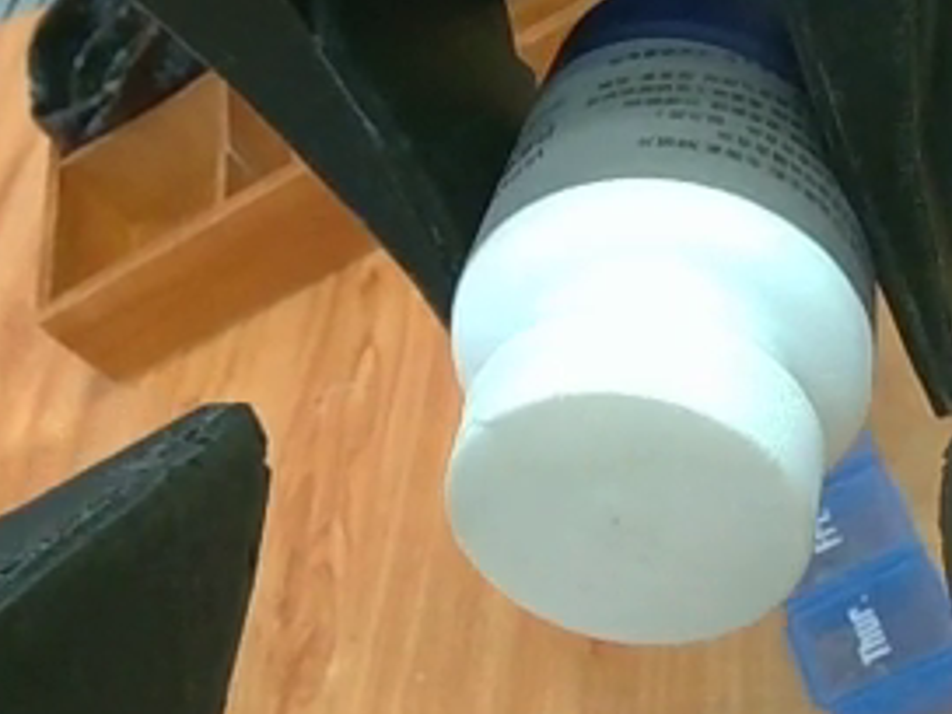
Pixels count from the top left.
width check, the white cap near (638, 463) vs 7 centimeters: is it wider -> No
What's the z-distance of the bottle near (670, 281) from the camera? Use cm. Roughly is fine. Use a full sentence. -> The range from the camera to the bottle near (670, 281) is 14 centimeters.
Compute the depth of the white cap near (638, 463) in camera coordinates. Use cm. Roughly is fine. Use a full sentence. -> The white cap near (638, 463) appears at a camera distance of 14 centimeters.
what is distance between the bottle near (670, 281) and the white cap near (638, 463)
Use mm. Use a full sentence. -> A straight line from the bottle near (670, 281) to the white cap near (638, 463) would be 20 millimeters long.
